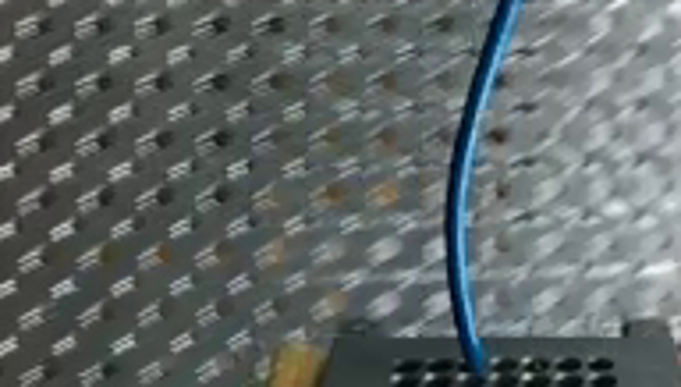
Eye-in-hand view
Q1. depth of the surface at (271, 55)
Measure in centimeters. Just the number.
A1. 39

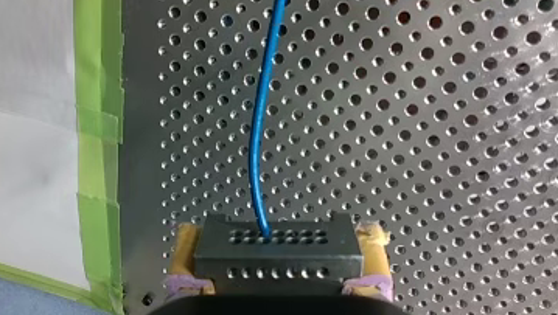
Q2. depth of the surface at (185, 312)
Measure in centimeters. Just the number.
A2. 8

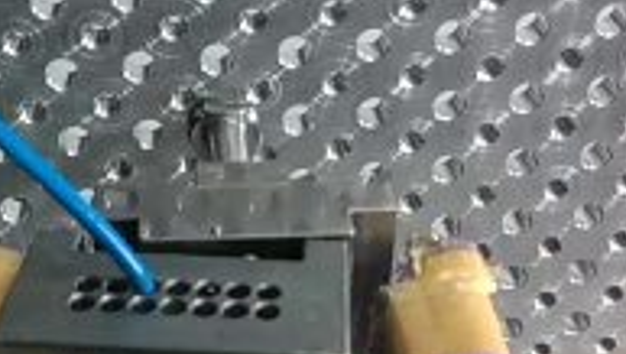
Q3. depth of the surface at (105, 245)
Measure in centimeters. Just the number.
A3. 11

